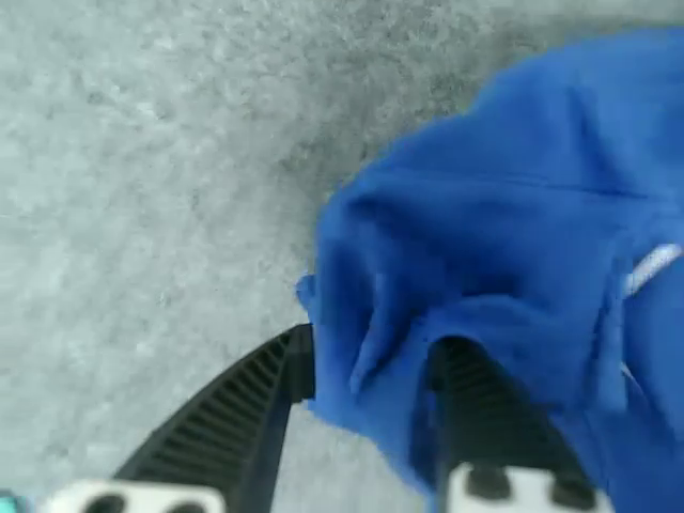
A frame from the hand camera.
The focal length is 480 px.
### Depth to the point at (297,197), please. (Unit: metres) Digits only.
0.174

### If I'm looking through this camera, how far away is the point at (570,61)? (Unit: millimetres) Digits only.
136

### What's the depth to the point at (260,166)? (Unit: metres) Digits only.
0.175

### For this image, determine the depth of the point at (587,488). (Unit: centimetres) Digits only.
7.4

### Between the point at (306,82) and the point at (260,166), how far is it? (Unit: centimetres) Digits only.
3.3

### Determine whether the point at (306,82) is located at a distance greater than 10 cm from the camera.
yes

